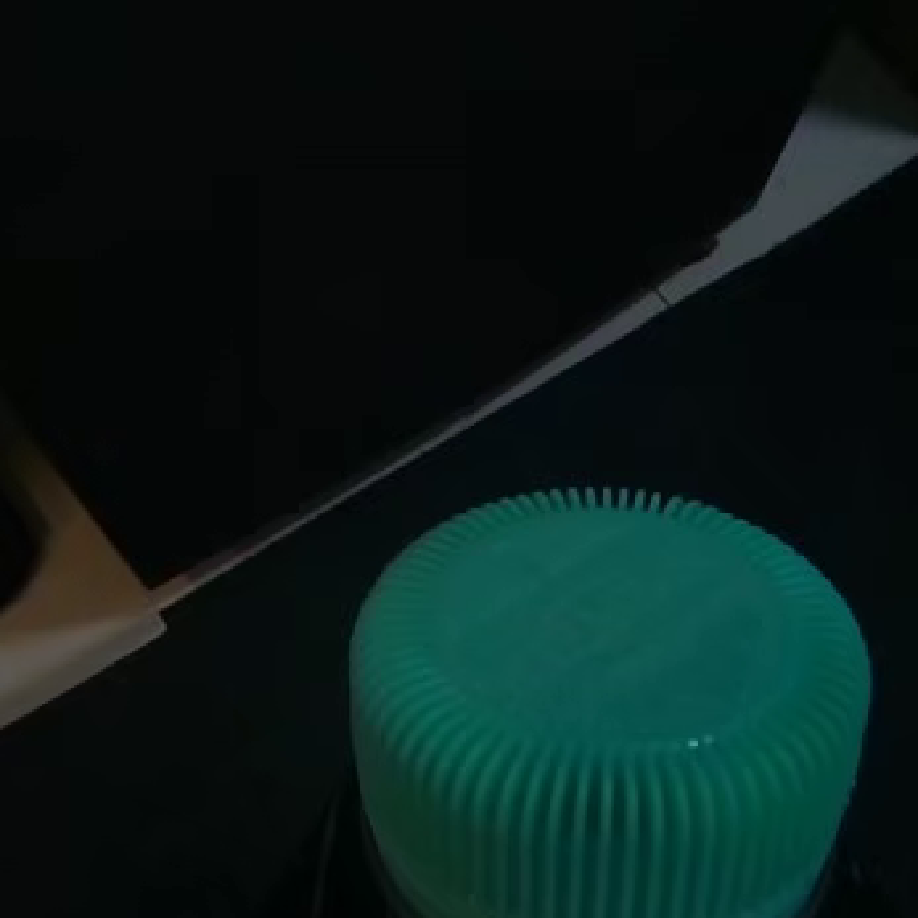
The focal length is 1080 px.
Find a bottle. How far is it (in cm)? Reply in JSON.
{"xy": [604, 739], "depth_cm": 6.1}
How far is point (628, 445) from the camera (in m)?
0.60
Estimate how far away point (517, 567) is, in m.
0.07
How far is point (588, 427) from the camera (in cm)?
60.6
